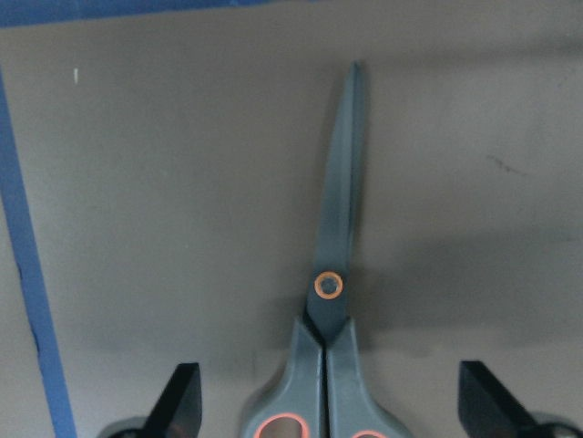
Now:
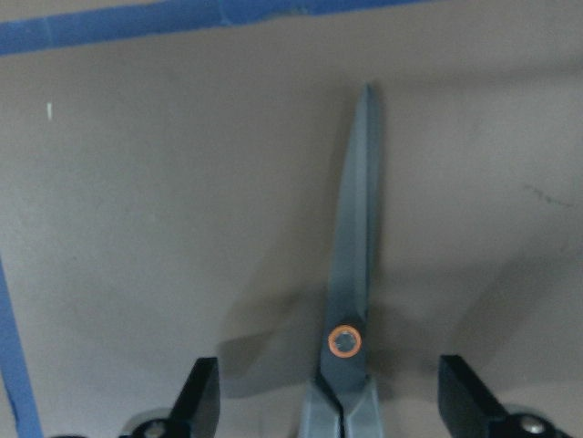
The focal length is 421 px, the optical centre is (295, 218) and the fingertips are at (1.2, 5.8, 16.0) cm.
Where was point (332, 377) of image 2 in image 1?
[316, 315]
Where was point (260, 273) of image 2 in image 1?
[257, 225]
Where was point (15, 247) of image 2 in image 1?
[42, 196]
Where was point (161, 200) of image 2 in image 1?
[172, 157]
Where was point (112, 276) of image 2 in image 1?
[127, 225]
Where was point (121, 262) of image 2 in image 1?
[135, 212]
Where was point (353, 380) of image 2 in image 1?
[335, 318]
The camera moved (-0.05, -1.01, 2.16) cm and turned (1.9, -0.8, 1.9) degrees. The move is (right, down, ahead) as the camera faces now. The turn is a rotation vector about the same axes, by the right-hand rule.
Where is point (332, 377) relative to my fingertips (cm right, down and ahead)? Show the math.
Match in image 1: (316, 315)
Lens distortion: small
With the camera's turn undone = (316, 315) rotated by (-1.9, 0.8, -1.9) degrees = (326, 329)
Shift in y = 329 − 377 = -48 px
Pixels from centre = 329 − 218 = 111 px
Depth = (focal length × move down − pixels from centre × move ahead) ÷ shift = (421 × (-1.01) − 111 × 2.16) ÷ (-48) = (-425.21 − 239.76) ÷ (-48) = -664.97 ÷ (-48) = 13.9 cm
Right of the camera = (x − centre x) × depth ÷ focal length = (332 − 295) × 13.9 ÷ 421 = 1.2 cm
Down from the camera = (y − centre y) × depth ÷ focal length = (377 − 218) × 13.9 ÷ 421 = 5.2 cm
From the fingertips = (right, down, depth) − fingertips = (1.2, 5.2, 13.9) − (1.2, 5.8, 16.0) = (0.0, -0.6, -2.1) cm
Would the fingertips close on that exact spot? yes
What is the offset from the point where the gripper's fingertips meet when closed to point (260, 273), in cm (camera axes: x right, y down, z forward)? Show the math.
Match in image 1: (257, 225)
Lens distortion: small
With the camera's turn undone = (257, 225) rotated by (-1.9, 0.8, -1.9) degrees = (263, 240)
Shift in y = 240 − 273 = -33 px
Pixels from centre = 240 − 218 = 22 px
Depth = (focal length × move down − pixels from centre × move ahead) ÷ shift = (421 × (-1.01) − 22 × 2.16) ÷ (-33) = (-425.21 − 47.52) ÷ (-33) = -472.73 ÷ (-33) = 14.3 cm
Right of the camera = (x − centre x) × depth ÷ focal length = (260 − 295) × 14.3 ÷ 421 = -1.2 cm
Down from the camera = (y − centre y) × depth ÷ focal length = (273 − 218) × 14.3 ÷ 421 = 1.9 cm
From the fingertips = (right, down, depth) − fingertips = (-1.2, 1.9, 14.3) − (1.2, 5.8, 16.0) = (-2.4, -3.9, -1.7) cm
Would the fingertips close on that exact spot? no
